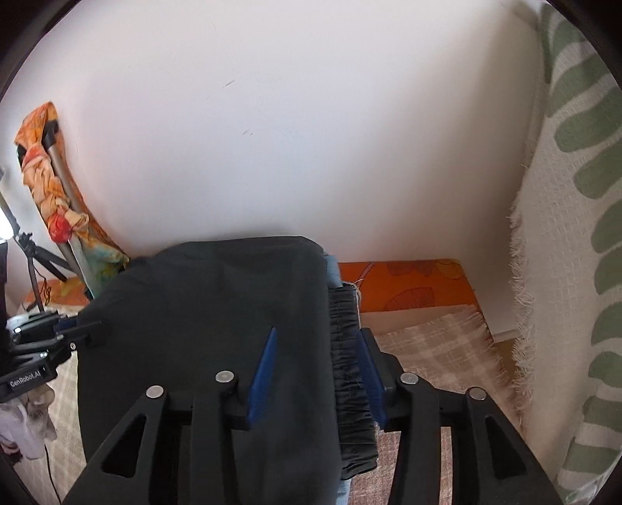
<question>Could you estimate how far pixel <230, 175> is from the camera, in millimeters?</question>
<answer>234 mm.</answer>
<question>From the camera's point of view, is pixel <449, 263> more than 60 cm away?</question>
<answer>No</answer>
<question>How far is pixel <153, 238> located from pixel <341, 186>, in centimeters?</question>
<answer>Just about 25.9 cm.</answer>
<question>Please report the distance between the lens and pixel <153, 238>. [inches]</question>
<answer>Around 11.1 in.</answer>
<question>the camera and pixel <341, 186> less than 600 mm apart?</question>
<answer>Yes</answer>
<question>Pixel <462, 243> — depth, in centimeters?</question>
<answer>Looks like 32.0 cm.</answer>
